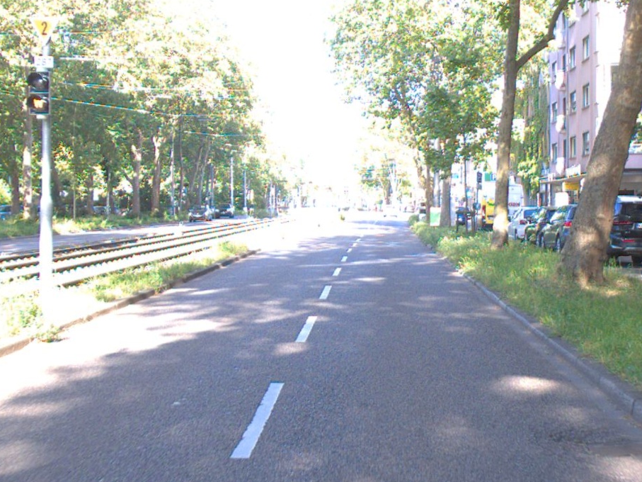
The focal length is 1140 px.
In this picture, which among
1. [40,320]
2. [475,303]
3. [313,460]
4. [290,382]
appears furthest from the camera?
[475,303]

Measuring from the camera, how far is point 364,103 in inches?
2792

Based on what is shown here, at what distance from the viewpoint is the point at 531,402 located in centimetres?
910

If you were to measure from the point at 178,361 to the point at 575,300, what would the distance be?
237 inches

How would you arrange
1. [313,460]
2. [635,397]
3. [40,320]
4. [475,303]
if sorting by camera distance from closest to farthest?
1. [313,460]
2. [635,397]
3. [40,320]
4. [475,303]

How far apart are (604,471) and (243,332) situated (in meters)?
7.51

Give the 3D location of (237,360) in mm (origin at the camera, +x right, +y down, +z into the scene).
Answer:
(-819, 1119, 11381)

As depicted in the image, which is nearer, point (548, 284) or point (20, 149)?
point (548, 284)

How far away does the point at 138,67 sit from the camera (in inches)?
2650

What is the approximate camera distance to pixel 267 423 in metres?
8.13

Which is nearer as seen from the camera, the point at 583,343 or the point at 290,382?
the point at 290,382

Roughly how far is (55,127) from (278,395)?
7300 centimetres

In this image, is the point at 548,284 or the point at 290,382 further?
the point at 548,284

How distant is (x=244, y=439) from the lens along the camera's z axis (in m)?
7.61

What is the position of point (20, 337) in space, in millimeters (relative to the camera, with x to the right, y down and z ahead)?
(-3127, 958, 12259)

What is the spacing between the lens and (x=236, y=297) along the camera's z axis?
62.0 feet

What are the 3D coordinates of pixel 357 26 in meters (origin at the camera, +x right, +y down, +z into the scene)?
(1.62, -9.11, 50.77)

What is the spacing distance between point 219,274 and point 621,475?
18090 mm

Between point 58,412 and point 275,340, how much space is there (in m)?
4.68

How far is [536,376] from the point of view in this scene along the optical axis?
10.4m

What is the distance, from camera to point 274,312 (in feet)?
53.4

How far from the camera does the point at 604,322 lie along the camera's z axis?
12188 millimetres

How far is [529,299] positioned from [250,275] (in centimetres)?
958
